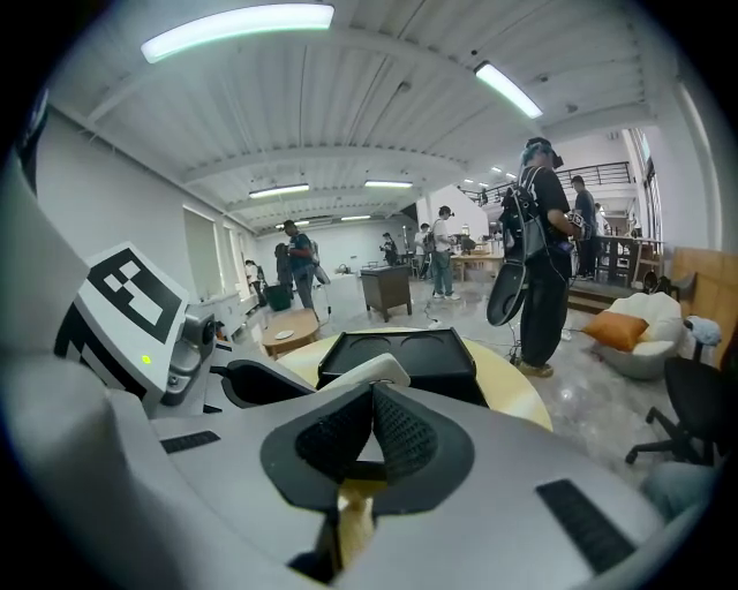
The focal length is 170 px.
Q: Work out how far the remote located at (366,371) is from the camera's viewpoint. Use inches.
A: I'd estimate 5.6 inches.
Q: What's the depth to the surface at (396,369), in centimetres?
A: About 14.8 centimetres.
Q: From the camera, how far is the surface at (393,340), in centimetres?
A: About 36.0 centimetres from the camera.
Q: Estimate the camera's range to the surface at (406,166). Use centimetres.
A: Estimated at 333.6 centimetres.
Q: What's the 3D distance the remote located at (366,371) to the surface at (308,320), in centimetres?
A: Somewhere around 172.8 centimetres.
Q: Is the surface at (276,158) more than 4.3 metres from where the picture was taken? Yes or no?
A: No.
